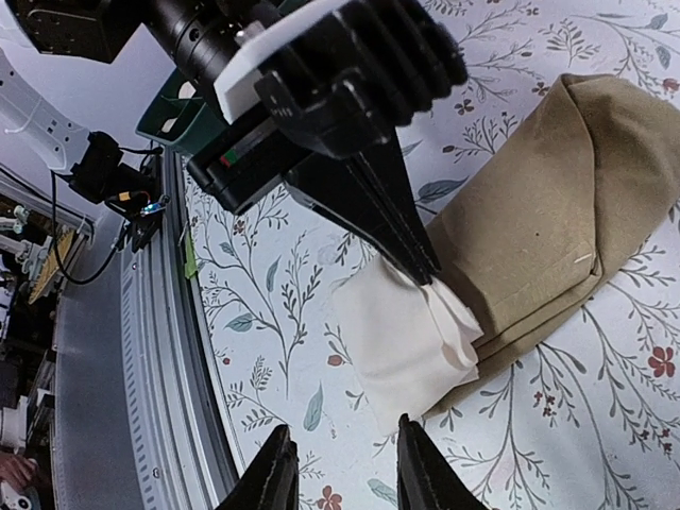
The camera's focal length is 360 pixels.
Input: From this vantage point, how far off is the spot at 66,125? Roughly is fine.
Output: ~342 mm
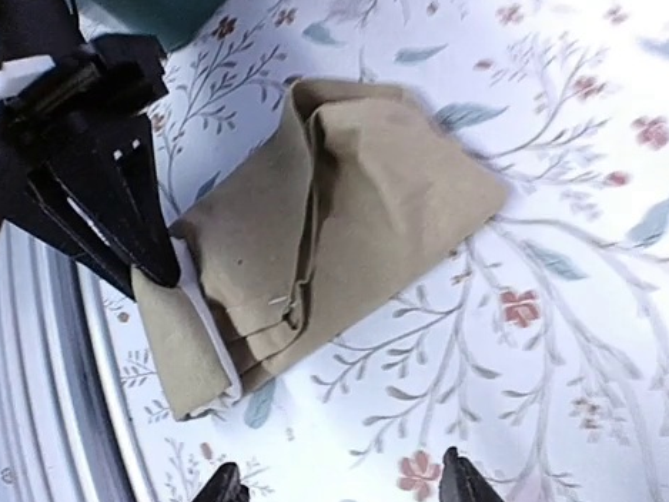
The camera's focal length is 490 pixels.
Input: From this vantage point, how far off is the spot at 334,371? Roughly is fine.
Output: ~192 mm
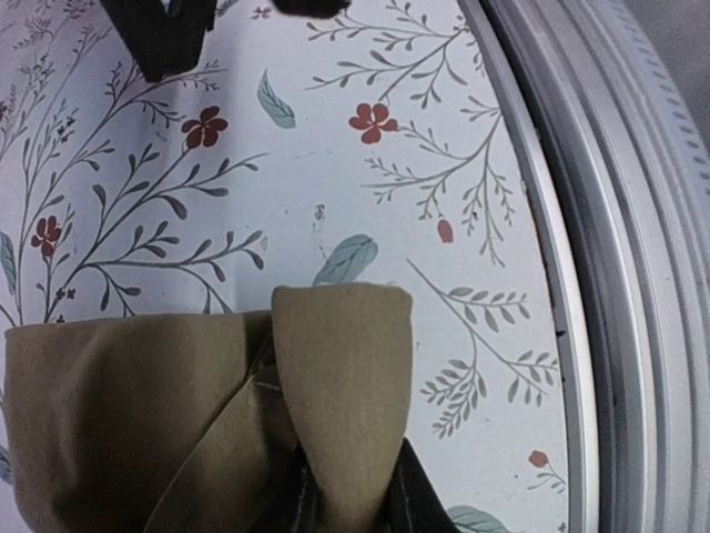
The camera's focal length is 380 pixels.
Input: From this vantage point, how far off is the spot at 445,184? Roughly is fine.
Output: ~131 mm
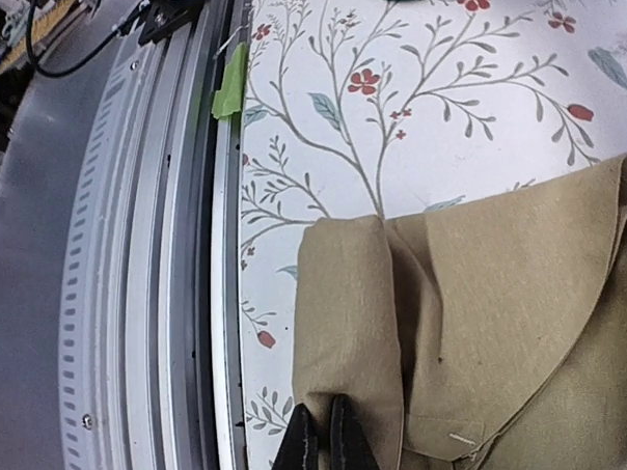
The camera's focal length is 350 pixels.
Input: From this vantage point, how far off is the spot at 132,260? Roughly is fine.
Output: ~187 mm
